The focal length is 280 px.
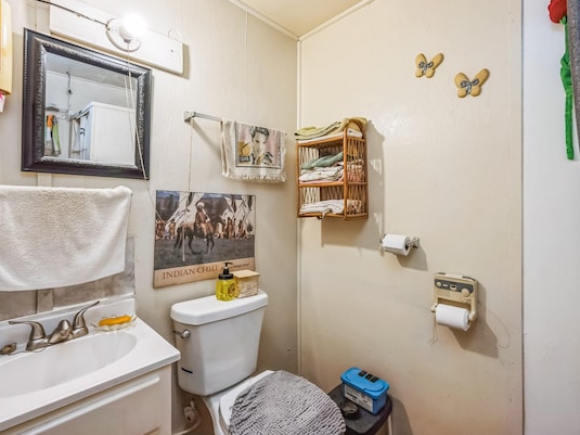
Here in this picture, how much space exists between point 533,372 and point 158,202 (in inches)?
61.2

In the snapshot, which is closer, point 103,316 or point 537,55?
point 537,55

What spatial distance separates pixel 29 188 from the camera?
91cm

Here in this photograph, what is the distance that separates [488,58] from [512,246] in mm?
707

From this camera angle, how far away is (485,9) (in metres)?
1.02

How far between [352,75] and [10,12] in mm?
1315

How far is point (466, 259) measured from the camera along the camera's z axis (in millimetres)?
1095

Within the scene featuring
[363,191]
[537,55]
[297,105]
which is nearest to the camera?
[537,55]

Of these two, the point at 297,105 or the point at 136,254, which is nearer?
the point at 136,254

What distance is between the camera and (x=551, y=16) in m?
0.87

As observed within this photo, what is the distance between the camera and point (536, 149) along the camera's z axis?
0.93m

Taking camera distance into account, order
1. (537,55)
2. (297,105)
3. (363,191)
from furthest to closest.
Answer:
(297,105) > (363,191) > (537,55)

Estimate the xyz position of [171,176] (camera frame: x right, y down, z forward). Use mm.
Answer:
(-518, -183, 1274)

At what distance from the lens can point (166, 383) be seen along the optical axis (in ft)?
2.94

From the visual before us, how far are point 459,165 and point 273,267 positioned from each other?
41.9 inches

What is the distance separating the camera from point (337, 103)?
1.53m

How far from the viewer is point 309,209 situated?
4.81 ft

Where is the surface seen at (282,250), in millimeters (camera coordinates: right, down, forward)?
(-41, 190, 1687)

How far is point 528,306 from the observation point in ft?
3.16

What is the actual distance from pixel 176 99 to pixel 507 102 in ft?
4.37

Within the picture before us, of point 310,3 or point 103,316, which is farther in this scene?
point 310,3

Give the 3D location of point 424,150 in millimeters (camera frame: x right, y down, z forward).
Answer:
(588, -294, 1205)

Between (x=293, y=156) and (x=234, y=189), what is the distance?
1.45 feet
